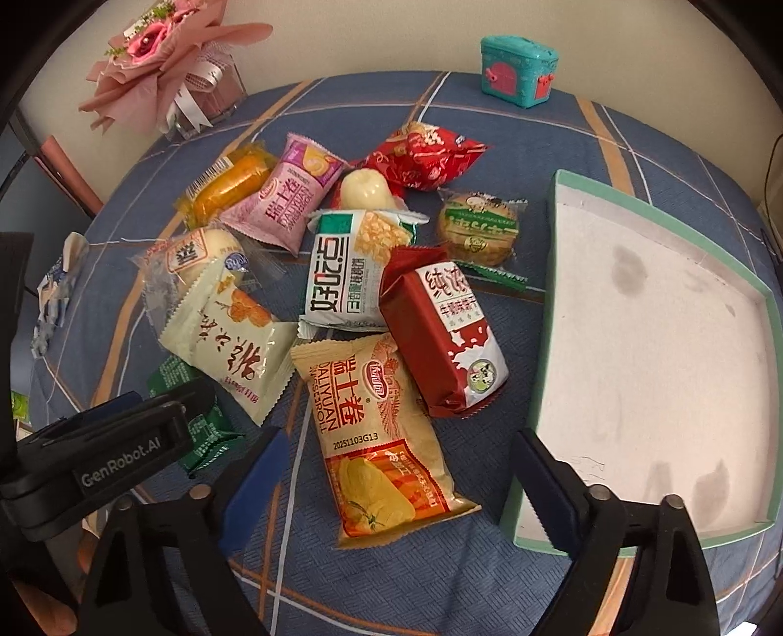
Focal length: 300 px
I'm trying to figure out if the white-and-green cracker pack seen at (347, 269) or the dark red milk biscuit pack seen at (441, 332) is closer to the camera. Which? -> The dark red milk biscuit pack is the nearer one.
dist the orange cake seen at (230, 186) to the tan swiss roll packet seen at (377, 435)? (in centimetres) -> ~22.5 cm
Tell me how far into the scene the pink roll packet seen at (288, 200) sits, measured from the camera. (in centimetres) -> Depth: 18.2 cm.
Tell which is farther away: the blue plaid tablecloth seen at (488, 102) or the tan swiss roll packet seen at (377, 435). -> That would be the blue plaid tablecloth.
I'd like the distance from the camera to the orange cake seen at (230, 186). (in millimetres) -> Roughly 196 mm.
